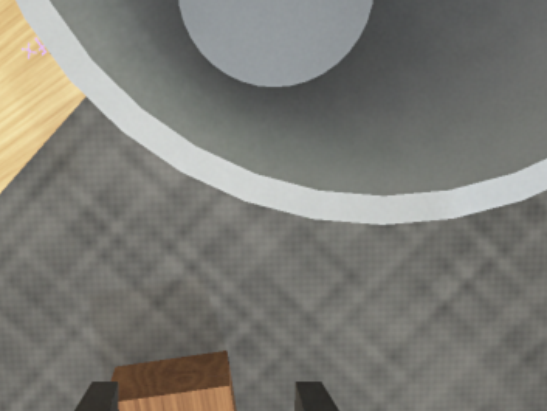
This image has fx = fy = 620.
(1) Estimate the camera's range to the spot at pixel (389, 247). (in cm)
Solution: 18.4 cm, roughly.
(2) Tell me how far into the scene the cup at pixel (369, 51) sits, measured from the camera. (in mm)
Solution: Roughly 154 mm.
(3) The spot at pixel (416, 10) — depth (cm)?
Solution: Approximately 14.0 cm.
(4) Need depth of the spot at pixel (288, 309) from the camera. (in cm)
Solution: Its depth is about 18.4 cm.
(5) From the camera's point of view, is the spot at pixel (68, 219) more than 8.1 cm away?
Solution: Yes
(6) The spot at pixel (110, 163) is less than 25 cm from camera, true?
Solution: Yes
